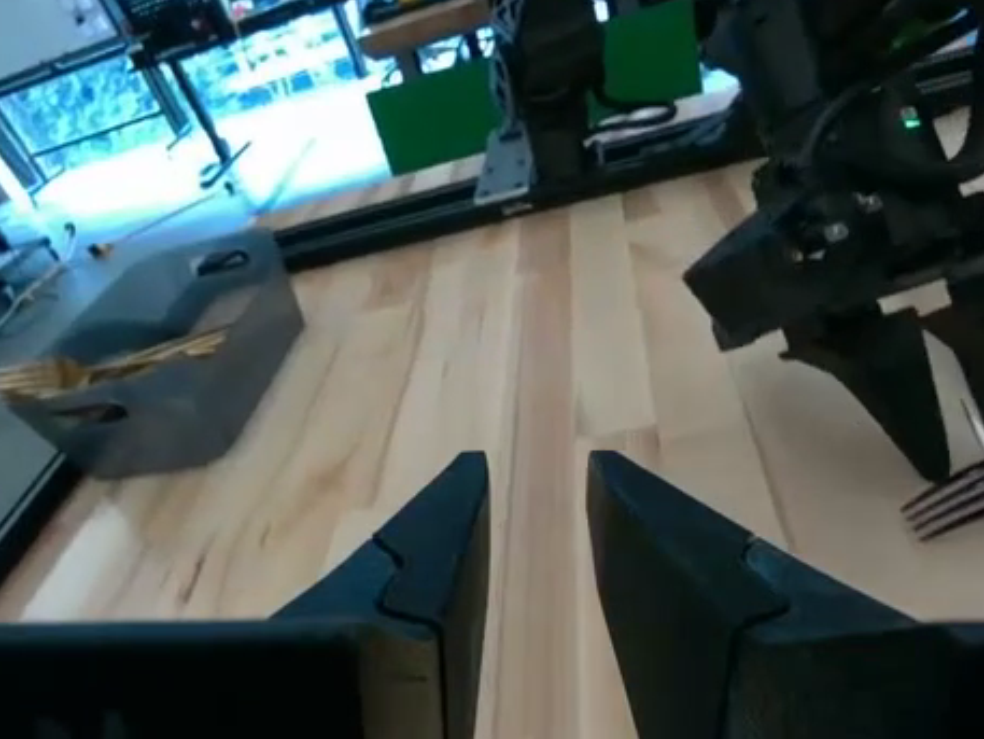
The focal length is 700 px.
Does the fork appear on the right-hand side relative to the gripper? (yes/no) yes
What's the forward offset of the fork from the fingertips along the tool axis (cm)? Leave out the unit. 14.5
